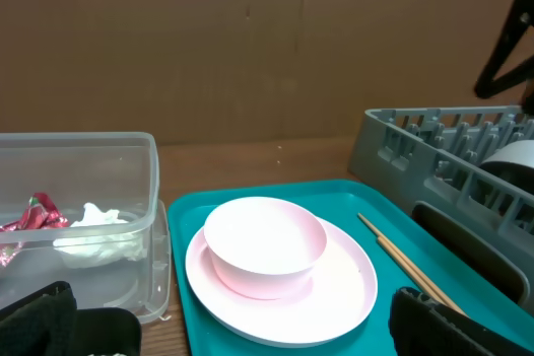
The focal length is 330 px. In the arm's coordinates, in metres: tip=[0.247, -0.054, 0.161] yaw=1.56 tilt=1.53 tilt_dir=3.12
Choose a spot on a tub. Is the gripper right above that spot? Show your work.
Tub: pixel (137, 193)
Where the gripper would land: below the image
Gap right in the image ≈ -0.110 m
Gap up in the image ≈ 0.289 m
Image right, in the arm's axes = (cos(yaw), sin(yaw)) = (cos(1.56), sin(1.56)) = (0.011, 1.000)
Image up, in the arm's axes = (-sin(yaw), cos(yaw)) = (-1.000, 0.011)
Move = gap right × image right + gap up × image up = -0.110 × (0.011, 1.000) + 0.289 × (-1.000, 0.011) = (-0.290, -0.107) m
Target = tip + move = (0.247, -0.054) + (-0.290, -0.107) = (-0.043, -0.161) m
Length of the move = √((-0.290)² + (-0.107)²) = 0.309 m
Lined up (within 0.02 m)? 0.309 ≥ 0.02, so no
